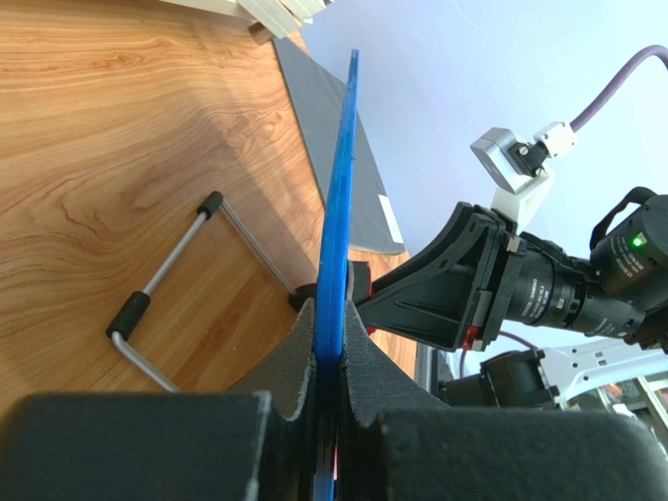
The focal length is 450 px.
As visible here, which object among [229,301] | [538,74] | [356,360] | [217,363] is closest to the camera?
[356,360]

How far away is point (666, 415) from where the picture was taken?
2908mm

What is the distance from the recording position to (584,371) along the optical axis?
1.767ft

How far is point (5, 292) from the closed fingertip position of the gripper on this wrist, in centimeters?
13.1

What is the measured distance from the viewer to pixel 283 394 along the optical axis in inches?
3.02

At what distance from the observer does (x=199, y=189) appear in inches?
12.56

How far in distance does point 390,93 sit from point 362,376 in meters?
0.732

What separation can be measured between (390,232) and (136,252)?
48.9cm

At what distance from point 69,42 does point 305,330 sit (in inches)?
9.71

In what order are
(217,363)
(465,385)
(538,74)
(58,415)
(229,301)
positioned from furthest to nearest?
(538,74), (465,385), (229,301), (217,363), (58,415)

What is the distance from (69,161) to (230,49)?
11.03 inches

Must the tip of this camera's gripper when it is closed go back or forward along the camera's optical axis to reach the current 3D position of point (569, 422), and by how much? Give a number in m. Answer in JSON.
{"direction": "back", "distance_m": 0.116}

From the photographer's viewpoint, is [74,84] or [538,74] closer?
[74,84]

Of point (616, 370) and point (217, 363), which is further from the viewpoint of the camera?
point (616, 370)

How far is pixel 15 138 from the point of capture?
20.4cm

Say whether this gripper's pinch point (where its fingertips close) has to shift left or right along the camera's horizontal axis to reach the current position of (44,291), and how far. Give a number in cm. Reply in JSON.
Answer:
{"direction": "left", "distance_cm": 12.1}

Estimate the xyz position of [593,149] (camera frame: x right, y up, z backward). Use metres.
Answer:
(0.411, 0.160, -0.715)

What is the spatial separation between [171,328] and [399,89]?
62.3cm

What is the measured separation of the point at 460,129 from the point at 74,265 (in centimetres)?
66.9

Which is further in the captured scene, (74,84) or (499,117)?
(499,117)

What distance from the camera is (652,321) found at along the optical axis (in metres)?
0.333

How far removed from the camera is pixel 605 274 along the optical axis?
0.987 feet

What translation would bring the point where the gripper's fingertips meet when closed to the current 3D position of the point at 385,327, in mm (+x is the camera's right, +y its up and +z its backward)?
(41, -38, -192)

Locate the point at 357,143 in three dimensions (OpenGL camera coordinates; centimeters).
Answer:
(3.6, 16.7, -71.1)

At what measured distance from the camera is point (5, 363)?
6.55 inches

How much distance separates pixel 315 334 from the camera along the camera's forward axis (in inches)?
3.94

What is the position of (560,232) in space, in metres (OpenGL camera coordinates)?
(0.387, 0.031, -0.772)
